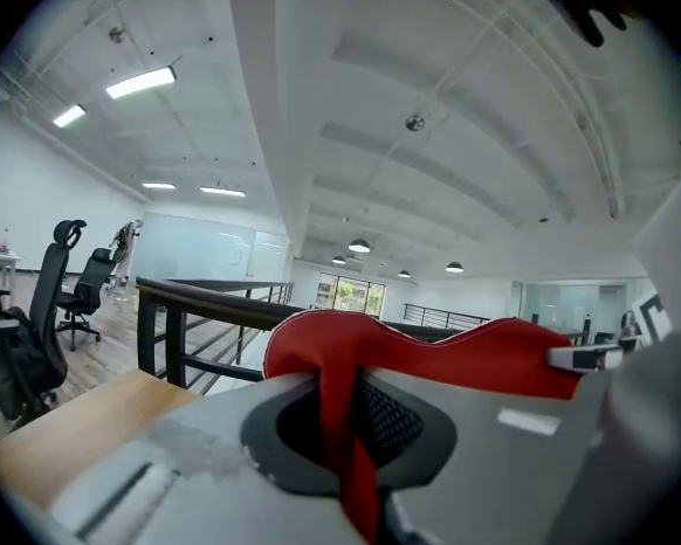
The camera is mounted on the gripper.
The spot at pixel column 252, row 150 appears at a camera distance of 314 centimeters.
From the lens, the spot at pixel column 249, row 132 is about 267 centimeters away.
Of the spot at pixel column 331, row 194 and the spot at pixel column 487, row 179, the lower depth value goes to the spot at pixel column 487, row 179.
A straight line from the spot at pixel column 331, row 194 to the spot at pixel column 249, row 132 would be 231 centimeters long.
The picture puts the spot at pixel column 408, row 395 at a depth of 7 centimeters.
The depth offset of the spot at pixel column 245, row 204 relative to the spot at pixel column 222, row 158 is 120 centimeters.
